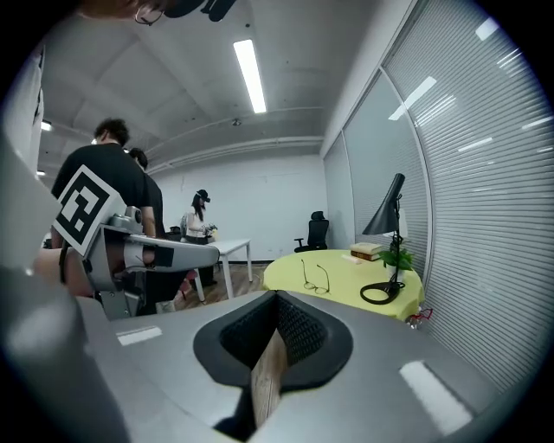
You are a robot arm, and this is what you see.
Operator: What depth does the camera see the spot at (212, 164) at?
Robot: 3.23 meters.
Operator: What distance separates the spot at (276, 107) from the spot at (362, 182)?
Robot: 2.74 meters.
Operator: So how far away from us is the spot at (295, 236) in this picture?
Robot: 3.14 meters.
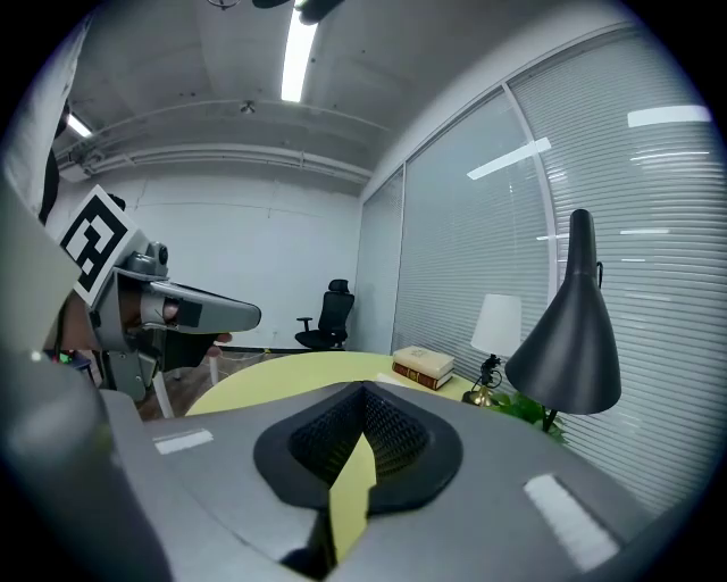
Operator: What depth does the camera see the spot at (209, 247) at?
Robot: 1.94 meters.
Operator: What distance separates the spot at (471, 258) from the spot at (295, 222)?
Robot: 2.43 meters.
Operator: So how far away from us is the spot at (471, 258) in this picture?
Robot: 0.86 meters.
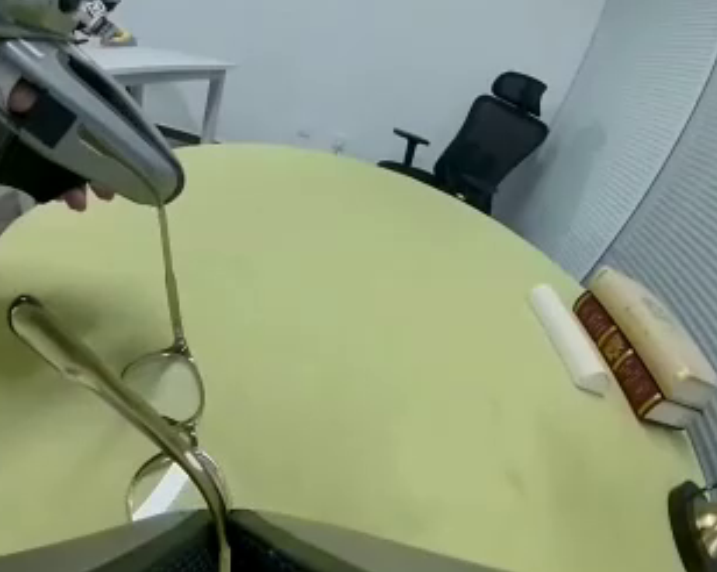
Operator: What depth does the camera see the spot at (143, 261) at?
Robot: 0.27 meters.
Operator: What distance separates the spot at (329, 463) from the spot at (462, 375)?
Robot: 0.17 meters.
Operator: So how far away from us is the spot at (320, 117) in this picture?
Robot: 2.44 meters.
